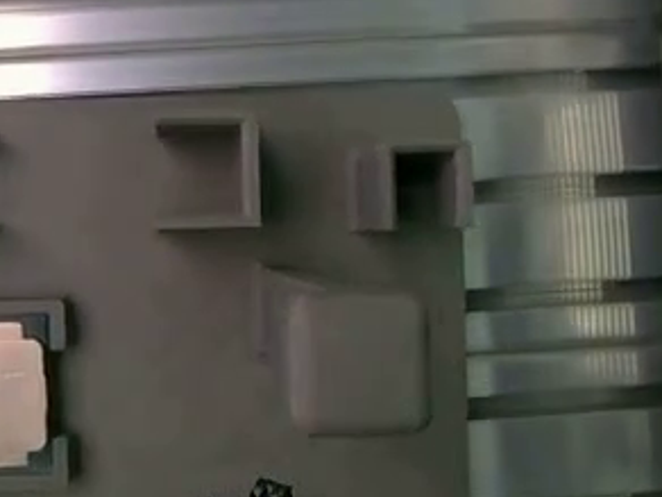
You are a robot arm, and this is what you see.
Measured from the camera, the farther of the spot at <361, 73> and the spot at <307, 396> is the spot at <361, 73>.
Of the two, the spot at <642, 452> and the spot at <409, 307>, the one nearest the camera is the spot at <409, 307>.
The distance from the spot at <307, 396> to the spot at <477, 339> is 0.169 m.
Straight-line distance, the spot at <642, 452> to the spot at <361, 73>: 0.175 m.
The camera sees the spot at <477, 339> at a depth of 0.349 m.
